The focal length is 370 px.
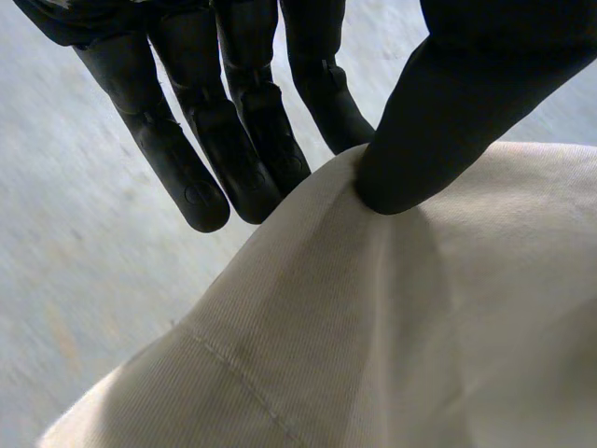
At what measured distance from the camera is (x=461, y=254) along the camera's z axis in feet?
0.546

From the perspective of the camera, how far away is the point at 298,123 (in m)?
0.462
